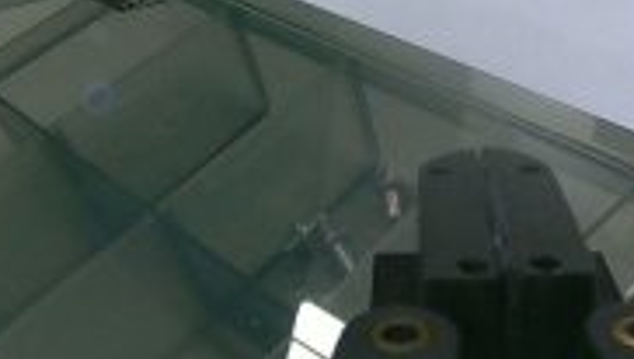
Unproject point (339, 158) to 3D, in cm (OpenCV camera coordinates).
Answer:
(0.6, -0.5, 18.8)

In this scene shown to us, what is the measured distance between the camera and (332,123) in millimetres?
196

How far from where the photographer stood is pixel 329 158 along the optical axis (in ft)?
0.621

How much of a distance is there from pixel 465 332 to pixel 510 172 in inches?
1.37

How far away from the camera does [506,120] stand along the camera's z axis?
0.170 m

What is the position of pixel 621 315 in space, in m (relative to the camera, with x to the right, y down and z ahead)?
(0.029, 0.013, 0.069)

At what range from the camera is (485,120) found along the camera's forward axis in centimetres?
17.3

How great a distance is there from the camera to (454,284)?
78 millimetres

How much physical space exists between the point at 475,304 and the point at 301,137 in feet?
0.404

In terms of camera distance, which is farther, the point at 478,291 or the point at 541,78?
the point at 541,78

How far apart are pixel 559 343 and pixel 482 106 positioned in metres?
0.106

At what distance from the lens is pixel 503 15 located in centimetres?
26.4

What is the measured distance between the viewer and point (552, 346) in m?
0.077

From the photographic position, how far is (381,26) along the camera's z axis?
10.82 inches

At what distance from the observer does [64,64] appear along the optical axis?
22.4 centimetres

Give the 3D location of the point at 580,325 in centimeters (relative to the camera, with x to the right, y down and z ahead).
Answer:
(2.7, 1.5, 7.6)

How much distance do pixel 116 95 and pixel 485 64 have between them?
116mm

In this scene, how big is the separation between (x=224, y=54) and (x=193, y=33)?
0.014 m
